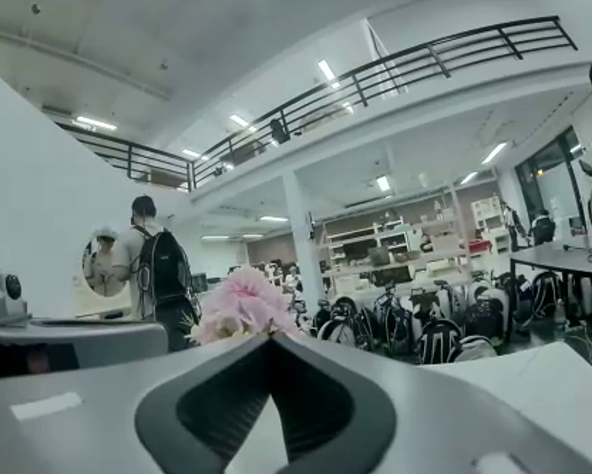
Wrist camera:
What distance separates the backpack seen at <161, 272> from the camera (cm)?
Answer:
118.9 centimeters
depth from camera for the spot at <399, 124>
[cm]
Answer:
238.9 centimeters
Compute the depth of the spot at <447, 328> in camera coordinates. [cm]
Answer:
126.7 centimeters
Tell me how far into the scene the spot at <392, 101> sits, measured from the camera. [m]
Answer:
2.323 meters
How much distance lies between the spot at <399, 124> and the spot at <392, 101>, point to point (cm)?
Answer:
30.5 centimeters
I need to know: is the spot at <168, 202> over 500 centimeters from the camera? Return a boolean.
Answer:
False
